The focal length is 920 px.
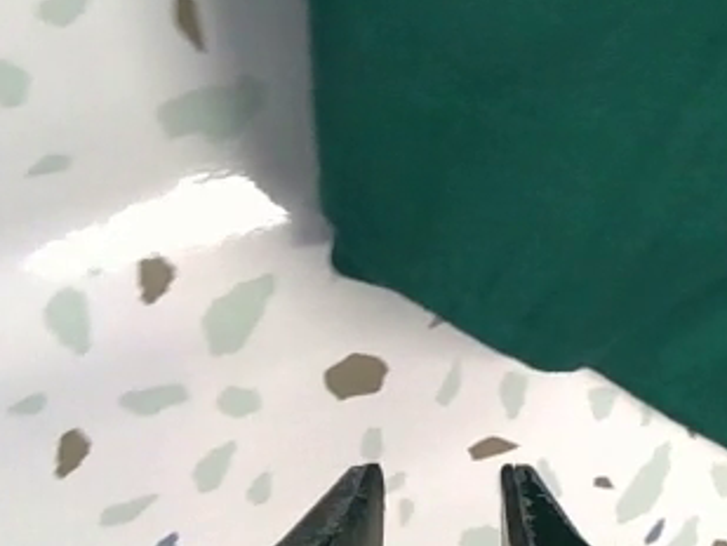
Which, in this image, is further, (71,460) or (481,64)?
(71,460)

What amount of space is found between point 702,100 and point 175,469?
16.9cm

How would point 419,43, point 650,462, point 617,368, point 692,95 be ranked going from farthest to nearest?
point 650,462
point 617,368
point 692,95
point 419,43

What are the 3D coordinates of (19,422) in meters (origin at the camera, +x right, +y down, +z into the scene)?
(-0.081, 0.036, 0.229)

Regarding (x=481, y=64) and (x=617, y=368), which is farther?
(x=617, y=368)

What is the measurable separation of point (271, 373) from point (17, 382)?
62mm

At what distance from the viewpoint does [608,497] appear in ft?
1.06

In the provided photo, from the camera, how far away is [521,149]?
0.22m

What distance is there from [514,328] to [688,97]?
75 mm

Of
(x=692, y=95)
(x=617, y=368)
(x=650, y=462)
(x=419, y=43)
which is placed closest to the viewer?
(x=419, y=43)

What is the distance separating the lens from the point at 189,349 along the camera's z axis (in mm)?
241

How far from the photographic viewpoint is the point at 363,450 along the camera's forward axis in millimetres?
273

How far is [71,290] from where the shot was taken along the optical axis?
0.737 ft

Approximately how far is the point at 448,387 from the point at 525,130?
9.2 cm

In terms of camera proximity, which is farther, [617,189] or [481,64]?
[617,189]

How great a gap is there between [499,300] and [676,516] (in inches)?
6.54

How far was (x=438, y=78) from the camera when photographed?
0.691 ft

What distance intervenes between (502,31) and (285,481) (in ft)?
0.45

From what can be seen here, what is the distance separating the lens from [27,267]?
0.719ft

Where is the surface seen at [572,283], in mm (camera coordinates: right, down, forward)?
(55, 3, 238)

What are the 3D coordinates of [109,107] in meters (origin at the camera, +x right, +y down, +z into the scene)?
(-0.056, -0.037, 0.216)

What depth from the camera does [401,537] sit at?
28.9 centimetres

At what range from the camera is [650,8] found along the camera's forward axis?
0.21 m
